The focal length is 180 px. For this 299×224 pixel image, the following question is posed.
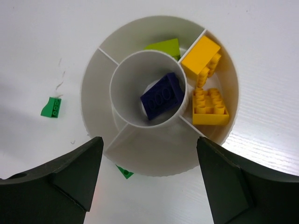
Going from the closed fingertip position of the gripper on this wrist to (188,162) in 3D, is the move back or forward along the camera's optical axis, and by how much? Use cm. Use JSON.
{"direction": "forward", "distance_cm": 2.4}

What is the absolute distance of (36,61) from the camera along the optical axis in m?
0.310

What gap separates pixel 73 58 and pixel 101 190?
21.0 cm

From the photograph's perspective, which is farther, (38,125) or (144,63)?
(38,125)

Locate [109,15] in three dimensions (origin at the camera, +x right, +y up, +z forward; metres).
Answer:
(-0.069, 0.155, 0.286)

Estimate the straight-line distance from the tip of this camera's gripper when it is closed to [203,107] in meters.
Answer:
0.060

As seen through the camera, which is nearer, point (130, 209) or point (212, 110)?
point (212, 110)

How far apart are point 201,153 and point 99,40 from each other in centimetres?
23.9

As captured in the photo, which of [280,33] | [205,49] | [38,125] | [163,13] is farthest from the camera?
[38,125]

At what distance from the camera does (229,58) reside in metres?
0.158

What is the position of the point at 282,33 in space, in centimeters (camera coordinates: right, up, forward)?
(16.5, 10.3, 23.2)

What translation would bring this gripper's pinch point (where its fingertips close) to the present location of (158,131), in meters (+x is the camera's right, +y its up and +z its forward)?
(0.010, -0.001, 0.094)

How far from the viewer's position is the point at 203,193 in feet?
0.793

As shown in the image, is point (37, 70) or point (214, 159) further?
point (37, 70)

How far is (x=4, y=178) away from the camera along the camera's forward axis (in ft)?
1.016

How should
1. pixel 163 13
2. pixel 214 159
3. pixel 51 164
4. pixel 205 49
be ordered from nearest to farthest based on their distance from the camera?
1. pixel 51 164
2. pixel 214 159
3. pixel 205 49
4. pixel 163 13

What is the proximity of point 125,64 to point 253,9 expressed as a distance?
0.668 feet

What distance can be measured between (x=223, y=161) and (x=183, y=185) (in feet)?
0.552

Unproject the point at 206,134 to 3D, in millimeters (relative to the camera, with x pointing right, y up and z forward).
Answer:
(57, -21, 196)

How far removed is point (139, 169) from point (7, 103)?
0.291 metres

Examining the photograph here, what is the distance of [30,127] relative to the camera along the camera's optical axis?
305 mm

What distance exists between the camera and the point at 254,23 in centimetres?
24.0

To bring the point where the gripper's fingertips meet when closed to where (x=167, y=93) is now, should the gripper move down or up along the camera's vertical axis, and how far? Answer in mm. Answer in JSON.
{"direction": "up", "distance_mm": 43}

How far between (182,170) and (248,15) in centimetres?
22.2

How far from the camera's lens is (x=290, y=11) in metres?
0.232

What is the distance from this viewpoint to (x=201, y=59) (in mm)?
161

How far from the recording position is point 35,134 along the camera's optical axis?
0.990 feet
